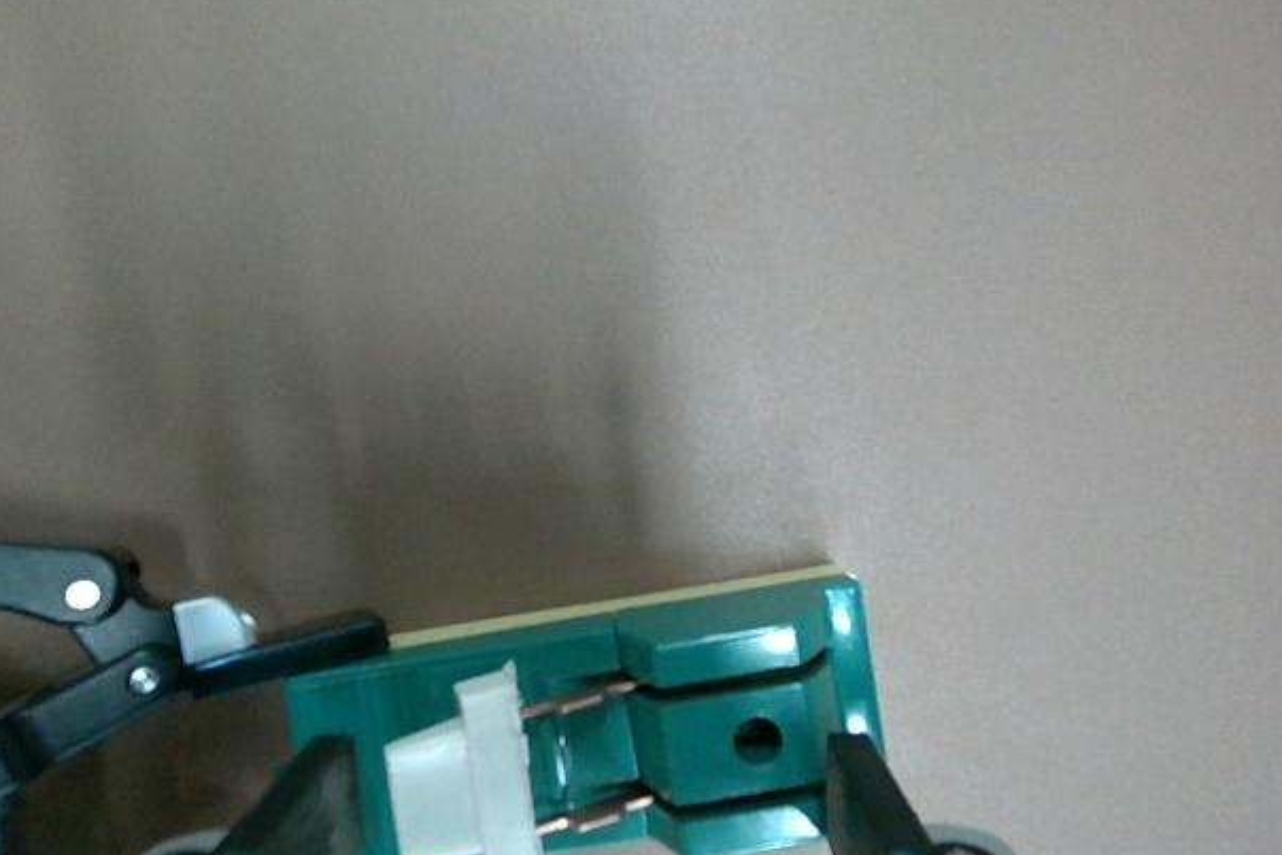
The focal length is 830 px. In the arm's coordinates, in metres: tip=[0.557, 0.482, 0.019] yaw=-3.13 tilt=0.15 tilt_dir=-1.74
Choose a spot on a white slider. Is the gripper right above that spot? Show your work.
White slider: at (468, 781)
Going straight down, the gripper lands at: (589, 766)
Error right in the picture ≈ -0.021 m
Error up in the picture ≈ 0.003 m
Picture right, in the arm's axes = (cos(yaw), sin(yaw)) = (cos(-3.13), sin(-3.13)) = (-1.000, -0.012)
Picture up, in the arm's axes = (-sin(yaw), cos(yaw)) = (0.012, -1.000)
Move = error right × picture right + error up × picture up = -0.021 × (-1.000, -0.012) + 0.003 × (0.012, -1.000) = (0.021, -0.003) m
New position = tip + move = (0.557, 0.482) + (0.021, -0.003) = (0.578, 0.479) m
Length of the move = √(0.021² + (-0.003)²) = 0.021 m
Lined up (within 0.02 m)? 0.021 ≥ 0.02, so no
